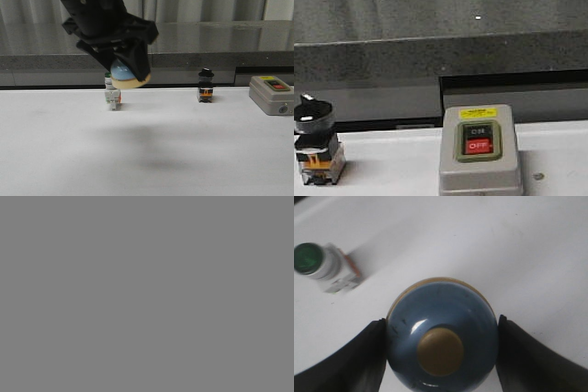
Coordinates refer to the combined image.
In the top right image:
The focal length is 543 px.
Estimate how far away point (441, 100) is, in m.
0.53
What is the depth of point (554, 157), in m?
0.47
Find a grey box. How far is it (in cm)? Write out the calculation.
Position in the image: (479, 164)
Endpoints: (439, 165), (521, 165)
Size in pixels = 521 - 439 = 82 px
Physical size ~ 5.7 cm
Distance from the camera = focal length * physical size / size in pixels = 543 * 5.7 / 82 = 37.7 cm
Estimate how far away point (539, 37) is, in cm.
48.1
